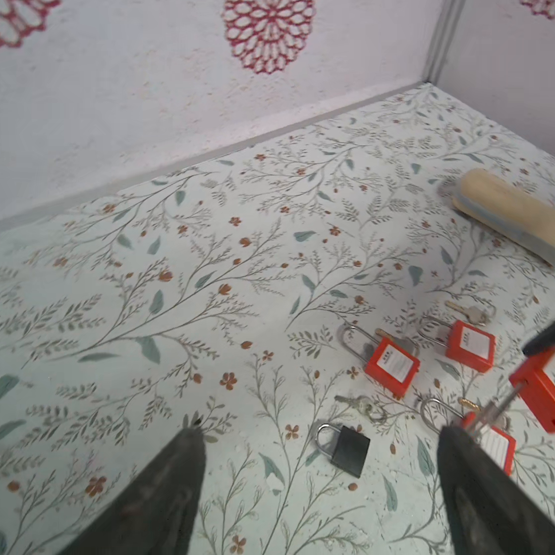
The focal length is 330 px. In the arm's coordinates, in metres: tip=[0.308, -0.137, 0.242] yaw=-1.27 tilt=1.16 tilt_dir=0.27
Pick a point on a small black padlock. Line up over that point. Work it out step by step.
Small black padlock: pixel (351, 450)
Going straight down, the gripper lands at: (294, 517)
Offset right in the picture ≈ 0.048 m
Offset up in the picture ≈ 0.045 m
Picture right, in the arm's axes = (cos(yaw), sin(yaw)) = (cos(-1.27), sin(-1.27)) = (0.296, -0.955)
Picture up, in the arm's axes = (-sin(yaw), cos(yaw)) = (0.955, 0.296)
Move = offset right × picture right + offset up × picture up = 0.048 × (0.296, -0.955) + 0.045 × (0.955, 0.296) = (0.057, -0.033) m
New position = tip + move = (0.308, -0.137) + (0.057, -0.033) = (0.365, -0.170) m
Length of the move = √(0.057² + (-0.033)²) = 0.066 m
Lined up before moving (within 0.02 m)? 0.066 ≥ 0.02, so no
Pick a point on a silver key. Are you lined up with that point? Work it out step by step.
Silver key: pixel (476, 316)
Going straight down, the gripper lands at: (294, 517)
Offset right in the picture ≈ 0.216 m
Offset up in the picture ≈ 0.186 m
Picture right, in the arm's axes = (cos(yaw), sin(yaw)) = (cos(-1.27), sin(-1.27)) = (0.296, -0.955)
Picture up, in the arm's axes = (-sin(yaw), cos(yaw)) = (0.955, 0.296)
Move = offset right × picture right + offset up × picture up = 0.216 × (0.296, -0.955) + 0.186 × (0.955, 0.296) = (0.242, -0.151) m
New position = tip + move = (0.308, -0.137) + (0.242, -0.151) = (0.550, -0.288) m
Length of the move = √(0.242² + (-0.151)²) = 0.285 m
Lined up (within 0.02 m)? 0.285 ≥ 0.02, so no
